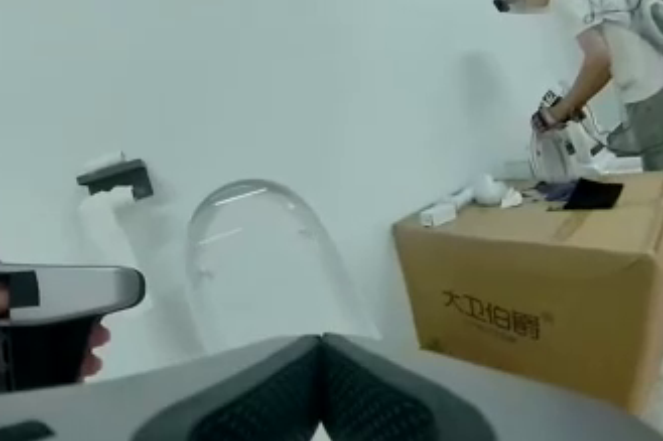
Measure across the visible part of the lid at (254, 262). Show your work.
Physical span ~ 35.9 cm
Opposite edges: (185, 270), (338, 253)
Span in pixels = sqrt((338 - 185)**2 + (270 - 253)**2) = 154 px
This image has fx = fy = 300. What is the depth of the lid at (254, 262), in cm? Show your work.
Depth = focal length * physical span / span in pixels = 300 * 35.9 / 154 = 69.9 cm
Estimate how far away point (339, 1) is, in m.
1.06
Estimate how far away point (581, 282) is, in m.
0.50
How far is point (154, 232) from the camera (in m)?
0.79
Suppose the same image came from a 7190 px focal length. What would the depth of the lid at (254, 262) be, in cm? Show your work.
Depth = focal length * physical span / span in pixels = 7190 * 35.9 / 154 = 1676.1 cm
